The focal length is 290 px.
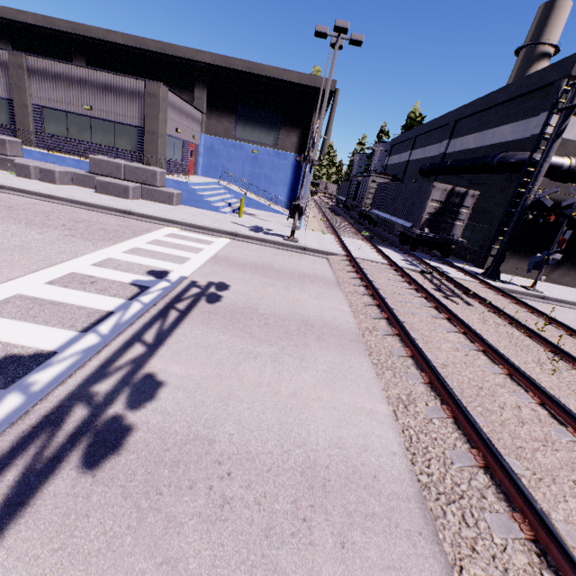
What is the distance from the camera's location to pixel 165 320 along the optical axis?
5.65 metres

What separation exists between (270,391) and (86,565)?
8.45 feet

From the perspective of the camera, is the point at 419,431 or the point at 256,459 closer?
the point at 256,459

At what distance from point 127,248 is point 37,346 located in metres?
5.43

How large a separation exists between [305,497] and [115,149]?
72.2 ft

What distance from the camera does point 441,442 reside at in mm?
3922

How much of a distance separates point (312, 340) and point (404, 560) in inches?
147

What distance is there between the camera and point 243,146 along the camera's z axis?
25562 millimetres

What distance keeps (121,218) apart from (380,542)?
1405 centimetres

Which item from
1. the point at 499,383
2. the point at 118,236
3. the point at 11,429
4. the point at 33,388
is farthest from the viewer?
the point at 118,236

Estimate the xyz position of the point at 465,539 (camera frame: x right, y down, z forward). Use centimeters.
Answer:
(175, 248, 284)

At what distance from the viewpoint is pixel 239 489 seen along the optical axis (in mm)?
2963

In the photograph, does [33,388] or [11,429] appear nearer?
[11,429]

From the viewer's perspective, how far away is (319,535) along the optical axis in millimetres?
2717

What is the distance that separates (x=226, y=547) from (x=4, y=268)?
7.38 m

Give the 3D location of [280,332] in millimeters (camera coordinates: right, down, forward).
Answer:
(-162, 946, 6113)

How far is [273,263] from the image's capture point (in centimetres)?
1084

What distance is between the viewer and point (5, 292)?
546 cm

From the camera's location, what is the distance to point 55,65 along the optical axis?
55.6 ft

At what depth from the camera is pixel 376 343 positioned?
6336mm

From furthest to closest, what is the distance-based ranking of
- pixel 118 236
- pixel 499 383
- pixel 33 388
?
pixel 118 236 → pixel 499 383 → pixel 33 388

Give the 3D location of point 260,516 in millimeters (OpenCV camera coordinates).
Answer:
(-264, 2192, 2768)

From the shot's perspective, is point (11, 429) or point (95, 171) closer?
point (11, 429)
